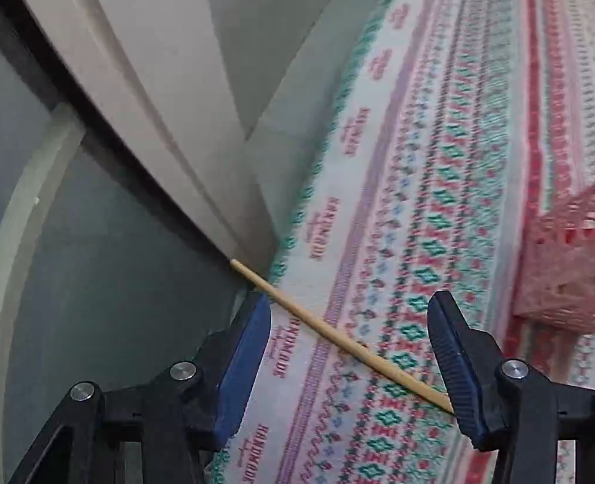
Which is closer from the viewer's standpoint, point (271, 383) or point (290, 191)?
point (271, 383)

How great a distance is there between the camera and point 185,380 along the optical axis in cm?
7.7

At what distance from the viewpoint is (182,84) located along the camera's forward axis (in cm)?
15.6

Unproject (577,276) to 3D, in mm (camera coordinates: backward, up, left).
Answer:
(-146, -22, -142)

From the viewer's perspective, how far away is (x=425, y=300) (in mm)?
217

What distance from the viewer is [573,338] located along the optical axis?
0.20m

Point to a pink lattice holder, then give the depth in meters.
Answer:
(581, 269), 0.143 meters

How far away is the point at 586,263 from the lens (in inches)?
5.46

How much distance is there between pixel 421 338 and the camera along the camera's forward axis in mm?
212

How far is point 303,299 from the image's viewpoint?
0.727ft

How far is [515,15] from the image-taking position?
29.0 centimetres

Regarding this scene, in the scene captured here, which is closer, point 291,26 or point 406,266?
point 406,266

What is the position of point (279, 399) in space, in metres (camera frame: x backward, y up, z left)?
(-0.206, -0.096, 0.013)

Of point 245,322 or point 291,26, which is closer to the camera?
point 245,322

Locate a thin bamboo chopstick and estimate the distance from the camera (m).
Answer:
[338, 337], 0.212 m

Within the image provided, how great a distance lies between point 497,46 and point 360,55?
14.5 cm

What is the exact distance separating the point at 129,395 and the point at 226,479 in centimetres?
16.3

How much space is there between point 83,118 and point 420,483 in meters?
0.27

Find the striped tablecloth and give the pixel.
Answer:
(478, 74)

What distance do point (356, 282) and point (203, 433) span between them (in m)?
0.17
